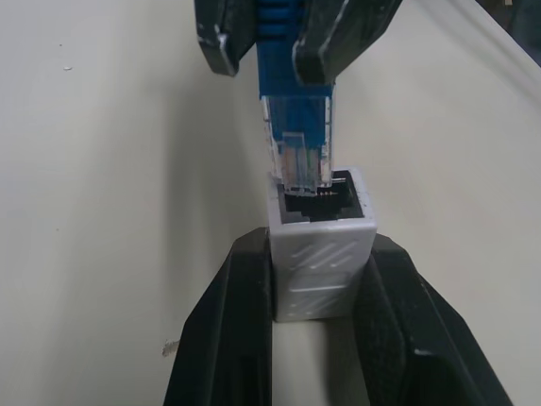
Operator: When you look at this photo, can you tell me which of the two, point [242, 294] or point [227, 159], is positioned farther away from the camera that took it?
Robot: Point [227, 159].
Operator: When you look at this photo, can you tell me which of the two, point [311, 114] or point [510, 58], is positioned farther away from the camera that took it?
Robot: Point [510, 58].
Operator: When you look at this photo, can you tell me which of the two, point [262, 25] or point [73, 328], is positioned farther away from the camera that took it?
Robot: Point [73, 328].
Operator: So how far away from us is point [66, 332] in this picture? Roughly is fine.
Robot: 89 mm.
Operator: Quick check: how far is point [311, 114] from point [227, 159]? Roughly is fine.
Robot: 62 mm.
